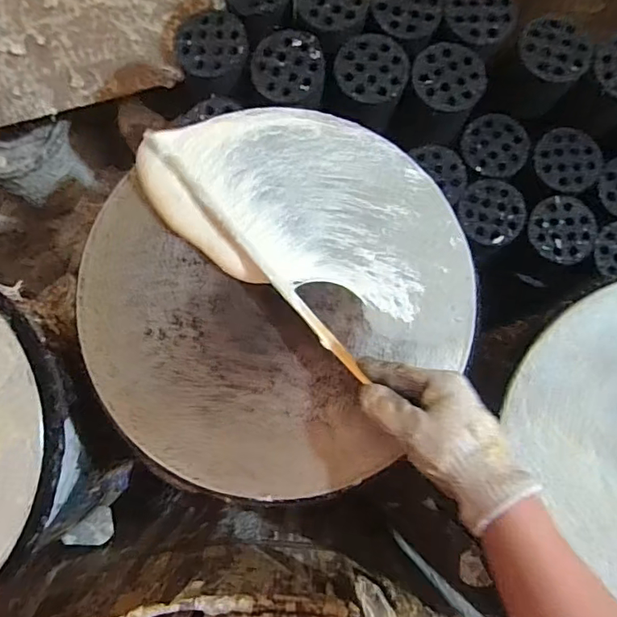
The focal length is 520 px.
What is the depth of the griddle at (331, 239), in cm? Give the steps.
Opposite edges: (76, 303), (476, 303)
Physical span ≈ 39.0 cm
Span in pixels = 476 - 76 = 400 px
Distance from the camera = focal length · physical span / span in pixels = 520 · 39.0 / 400 = 50.7 cm
